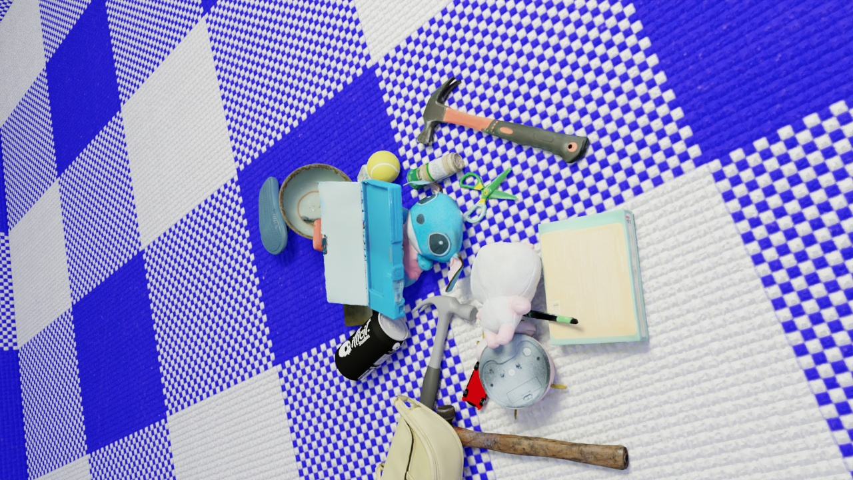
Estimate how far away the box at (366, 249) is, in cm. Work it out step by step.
Edge pixels: (371, 179), (377, 312)
Real size parallel to the image plane: about 24.4 cm
Size in pixels = sqrt((377 - 371)^2 + (312 - 179)^2) = 133 px
Focal length: about 610 px
Distance = focal length * real size / size in pixels = 610 * 24.4 / 133 = 111.9 cm
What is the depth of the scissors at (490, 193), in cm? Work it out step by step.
Edge pixels: (461, 177), (511, 172)
Real size parallel to the image plane: about 8.8 cm
Size in pixels = sqrt((511 - 461)^2 + (177 - 172)^2) = 50 px
Distance = focal length * real size / size in pixels = 610 * 8.8 / 50 = 107.4 cm
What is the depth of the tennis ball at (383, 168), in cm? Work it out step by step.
Edge pixels: (366, 165), (400, 165)
Real size parallel to the image plane: about 6.8 cm
Size in pixels = 400 - 366 = 34 px
Distance = focal length * real size / size in pixels = 610 * 6.8 / 34 = 122.0 cm
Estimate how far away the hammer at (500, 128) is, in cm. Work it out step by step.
Edge pixels: (422, 117), (587, 138)
Real size parallel to the image plane: about 29.0 cm
Size in pixels = sqrt((587 - 422)^2 + (138 - 117)^2) = 166 px
Distance = focal length * real size / size in pixels = 610 * 29.0 / 166 = 106.6 cm
